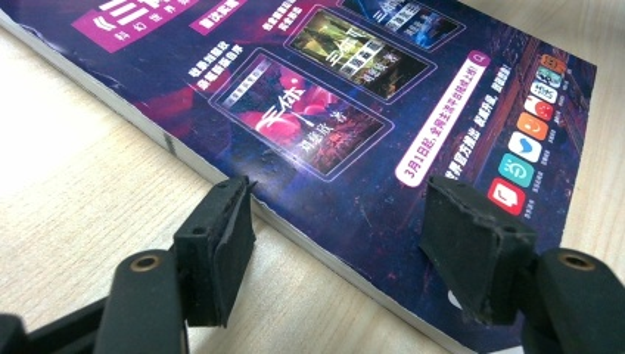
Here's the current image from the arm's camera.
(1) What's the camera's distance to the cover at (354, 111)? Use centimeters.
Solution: 13.1 centimeters
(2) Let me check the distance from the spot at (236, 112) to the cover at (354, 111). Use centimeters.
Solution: 4.7 centimeters
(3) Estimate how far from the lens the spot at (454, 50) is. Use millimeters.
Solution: 162 millimeters
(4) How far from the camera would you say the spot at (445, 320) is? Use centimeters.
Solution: 8.4 centimeters
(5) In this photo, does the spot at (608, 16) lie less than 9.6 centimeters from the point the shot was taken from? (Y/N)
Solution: N
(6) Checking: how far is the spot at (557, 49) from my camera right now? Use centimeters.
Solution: 17.7 centimeters
